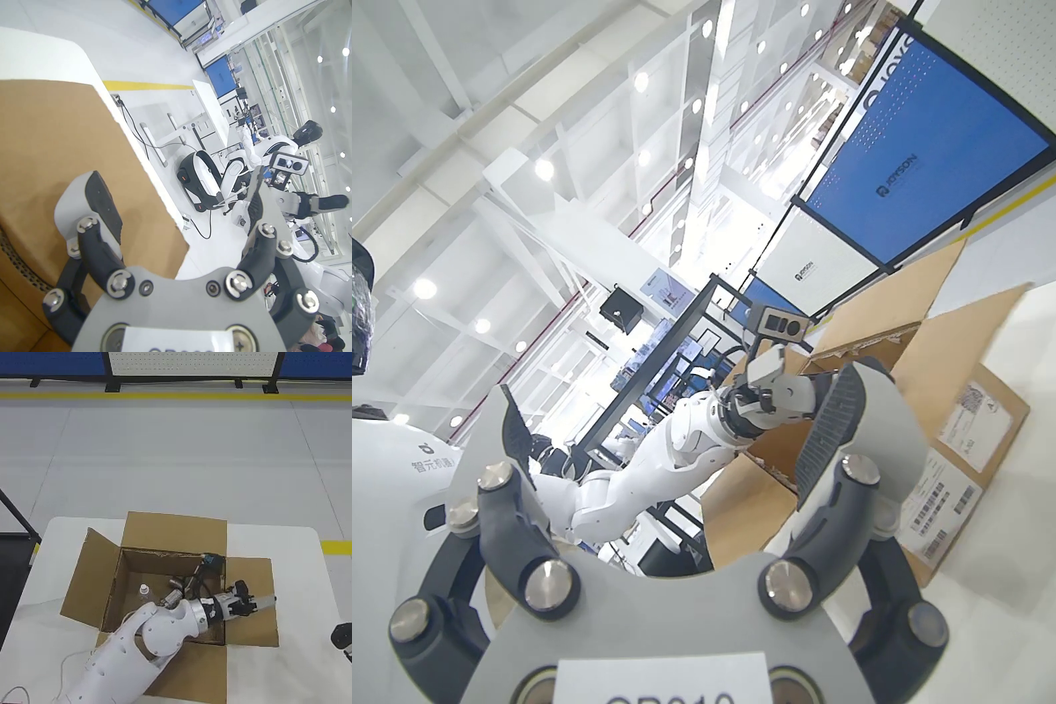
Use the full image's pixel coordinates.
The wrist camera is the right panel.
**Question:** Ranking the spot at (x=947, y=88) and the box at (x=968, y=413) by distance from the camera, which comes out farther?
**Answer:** The spot at (x=947, y=88)

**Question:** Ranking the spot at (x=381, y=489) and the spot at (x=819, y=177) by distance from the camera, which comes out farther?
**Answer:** The spot at (x=819, y=177)

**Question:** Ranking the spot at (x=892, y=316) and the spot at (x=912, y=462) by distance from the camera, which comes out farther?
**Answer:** The spot at (x=892, y=316)

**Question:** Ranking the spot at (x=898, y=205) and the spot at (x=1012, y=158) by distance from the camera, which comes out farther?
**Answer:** The spot at (x=898, y=205)

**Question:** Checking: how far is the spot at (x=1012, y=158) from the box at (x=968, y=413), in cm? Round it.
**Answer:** 241 centimeters

